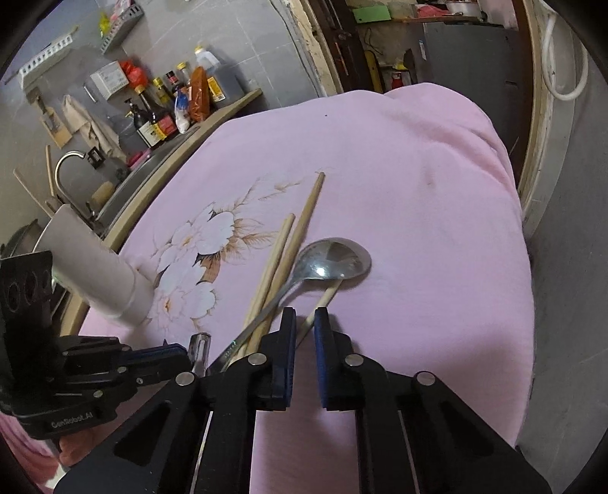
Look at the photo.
Q1. how far away is the surface at x=235, y=87 from the camera in this shot
(in millimeters) Roughly is fine.
A1. It's 609mm away.

Q2. I'd like the distance from the camera to the surface at x=484, y=174. (in millimeters) Roughly is fine.
A2. That's 134mm.

Q3. Report the point-to-point distance between the surface at x=410, y=166 and the surface at x=243, y=291. (in millimeters) Roughly is fine.
A3. They're about 164mm apart.

Q4. Which is further off, the surface at x=206, y=285 or the surface at x=412, y=230?
A4. The surface at x=206, y=285 lies farther out.

Q5. Checking: how far is the surface at x=417, y=204 from the surface at x=206, y=285, in millimeters? Roughly is fine.
A5. I get 173mm.

Q6. Depth-wise, the surface at x=410, y=166 or the surface at x=417, y=204: which comes first?
A6. Should be the surface at x=417, y=204.

Q7. Distance of the surface at x=484, y=174 relative to the surface at x=412, y=230, in millimeters? Roughly is fine.
A7. Looks like 88mm.

Q8. What is the distance between the camera and the surface at x=243, y=291, in millimeters? Roughly is fine.
A8. The surface at x=243, y=291 sits about 163mm away.

